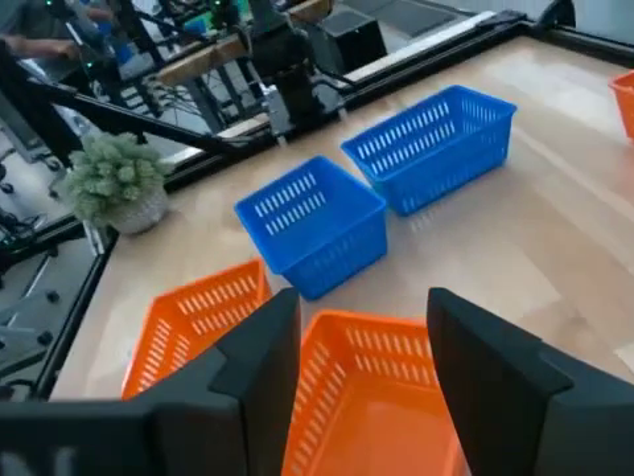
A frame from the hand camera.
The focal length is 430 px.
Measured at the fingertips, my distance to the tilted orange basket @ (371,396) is 18.6 centimetres.
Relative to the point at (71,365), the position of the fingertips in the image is higher.
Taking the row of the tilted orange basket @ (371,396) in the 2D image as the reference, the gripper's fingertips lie above it.
